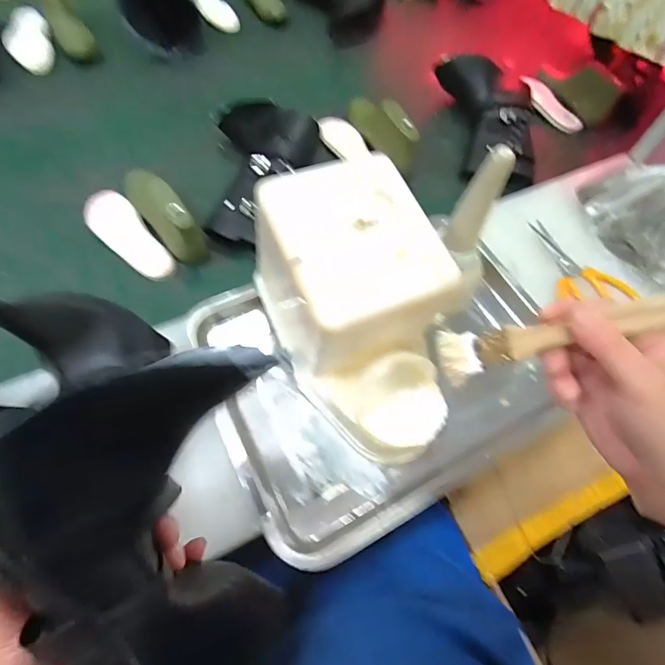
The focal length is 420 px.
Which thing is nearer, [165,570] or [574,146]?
[165,570]

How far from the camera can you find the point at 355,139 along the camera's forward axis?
72.2cm

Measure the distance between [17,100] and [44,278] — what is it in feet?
1.30

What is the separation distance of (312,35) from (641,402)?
0.93m

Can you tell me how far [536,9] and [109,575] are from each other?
120.6cm

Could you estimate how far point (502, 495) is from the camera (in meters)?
0.53

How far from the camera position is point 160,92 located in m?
0.73

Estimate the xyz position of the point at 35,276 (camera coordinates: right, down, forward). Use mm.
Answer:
(-379, -71, 535)

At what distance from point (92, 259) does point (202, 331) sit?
0.23 meters

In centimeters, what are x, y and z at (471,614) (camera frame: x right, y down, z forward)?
(13.4, 27.1, 40.3)

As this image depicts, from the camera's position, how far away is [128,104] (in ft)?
2.32

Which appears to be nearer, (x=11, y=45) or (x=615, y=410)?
(x=615, y=410)

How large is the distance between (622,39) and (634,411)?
2.347 ft

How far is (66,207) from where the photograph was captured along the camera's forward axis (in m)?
0.58

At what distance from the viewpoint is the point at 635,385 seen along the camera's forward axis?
21.7cm

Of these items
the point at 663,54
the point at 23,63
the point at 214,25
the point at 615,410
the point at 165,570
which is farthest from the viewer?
the point at 214,25

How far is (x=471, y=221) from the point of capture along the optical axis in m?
0.43

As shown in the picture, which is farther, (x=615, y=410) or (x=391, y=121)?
(x=391, y=121)

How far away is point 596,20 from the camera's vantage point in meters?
0.67

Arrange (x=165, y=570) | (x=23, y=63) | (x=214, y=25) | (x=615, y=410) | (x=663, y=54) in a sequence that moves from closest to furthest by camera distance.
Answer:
1. (x=165, y=570)
2. (x=615, y=410)
3. (x=663, y=54)
4. (x=23, y=63)
5. (x=214, y=25)

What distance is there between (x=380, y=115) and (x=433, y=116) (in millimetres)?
194

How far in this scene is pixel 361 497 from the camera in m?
0.40

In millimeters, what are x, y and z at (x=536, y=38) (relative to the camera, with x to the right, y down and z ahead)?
(439, -632, 899)
